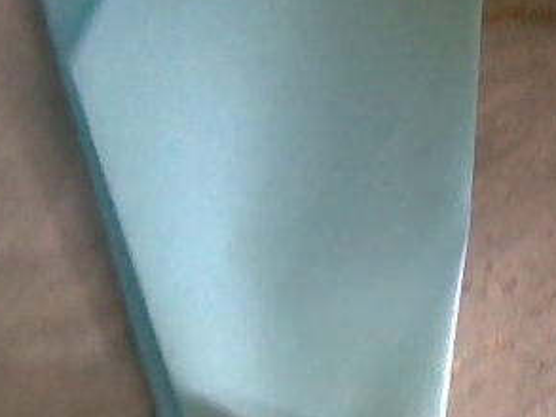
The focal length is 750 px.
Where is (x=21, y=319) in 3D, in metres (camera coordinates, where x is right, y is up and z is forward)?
(-0.023, -0.010, 0.074)

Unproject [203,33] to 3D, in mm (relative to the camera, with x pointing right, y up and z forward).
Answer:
(-7, 17, 75)

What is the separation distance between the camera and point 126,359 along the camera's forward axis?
0.078m

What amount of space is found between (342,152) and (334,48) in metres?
0.011

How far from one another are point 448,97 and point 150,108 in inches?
1.47

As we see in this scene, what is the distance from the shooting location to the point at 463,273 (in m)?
0.099

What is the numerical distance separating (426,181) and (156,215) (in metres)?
0.033

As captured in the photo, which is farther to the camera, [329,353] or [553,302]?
[553,302]

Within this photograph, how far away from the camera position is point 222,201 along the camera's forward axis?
77mm

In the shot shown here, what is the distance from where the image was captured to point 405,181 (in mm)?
87

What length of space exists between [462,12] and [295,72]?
2.7cm

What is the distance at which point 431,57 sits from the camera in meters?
0.089

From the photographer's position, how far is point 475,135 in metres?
0.099

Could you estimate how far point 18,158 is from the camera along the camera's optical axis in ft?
0.239

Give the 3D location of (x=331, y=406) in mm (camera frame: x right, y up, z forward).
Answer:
(6, -22, 83)

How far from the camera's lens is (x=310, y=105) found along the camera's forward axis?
8.1 centimetres

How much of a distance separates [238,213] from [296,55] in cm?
1.8

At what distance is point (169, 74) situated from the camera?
0.074 metres

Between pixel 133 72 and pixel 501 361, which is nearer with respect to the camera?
pixel 133 72

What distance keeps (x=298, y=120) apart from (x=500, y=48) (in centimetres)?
3.7
